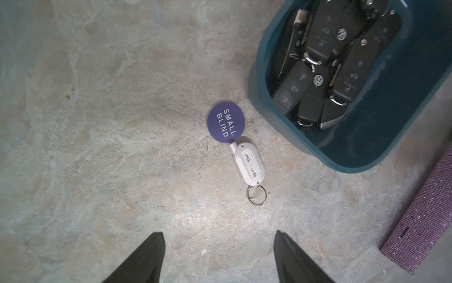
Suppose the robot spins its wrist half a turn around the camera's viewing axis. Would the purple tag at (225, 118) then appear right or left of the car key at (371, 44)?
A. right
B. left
A
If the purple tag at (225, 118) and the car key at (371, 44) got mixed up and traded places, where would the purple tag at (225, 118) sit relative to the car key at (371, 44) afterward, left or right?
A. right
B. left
A
